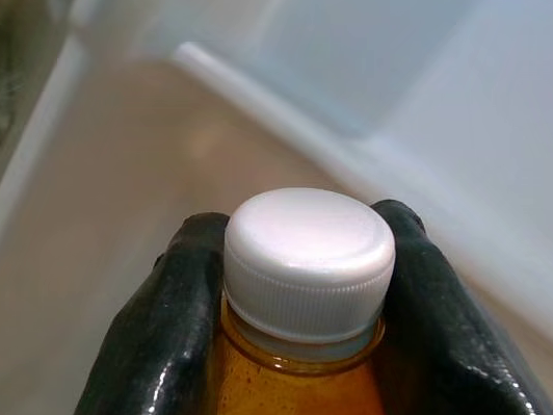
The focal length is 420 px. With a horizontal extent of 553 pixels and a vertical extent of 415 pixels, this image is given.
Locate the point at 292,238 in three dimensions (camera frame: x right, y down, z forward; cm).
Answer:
(0.2, 0.5, 6.7)

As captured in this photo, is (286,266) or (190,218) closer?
(286,266)

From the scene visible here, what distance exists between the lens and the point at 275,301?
0.206 ft

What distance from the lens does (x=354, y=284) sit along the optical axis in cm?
6.2

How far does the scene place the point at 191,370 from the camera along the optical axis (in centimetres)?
5.5

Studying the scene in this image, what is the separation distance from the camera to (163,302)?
6.1cm

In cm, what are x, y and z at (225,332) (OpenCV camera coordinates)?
(-0.9, 2.1, 7.0)

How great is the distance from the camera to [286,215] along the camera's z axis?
0.07m

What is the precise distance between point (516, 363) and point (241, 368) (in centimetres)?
4.0

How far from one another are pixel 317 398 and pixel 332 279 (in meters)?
0.02

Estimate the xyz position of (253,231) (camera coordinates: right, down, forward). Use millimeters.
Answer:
(-4, 4, 68)

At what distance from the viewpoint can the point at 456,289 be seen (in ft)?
0.21

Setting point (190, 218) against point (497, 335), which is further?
point (190, 218)

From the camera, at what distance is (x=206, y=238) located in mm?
76

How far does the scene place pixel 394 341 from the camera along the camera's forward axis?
0.07 meters

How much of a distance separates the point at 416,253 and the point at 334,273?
0.02 meters

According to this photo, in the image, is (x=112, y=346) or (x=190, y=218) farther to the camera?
(x=190, y=218)

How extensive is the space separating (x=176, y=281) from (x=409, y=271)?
0.121 feet

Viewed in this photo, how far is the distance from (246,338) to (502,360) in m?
0.04

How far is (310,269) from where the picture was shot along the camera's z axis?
61 mm
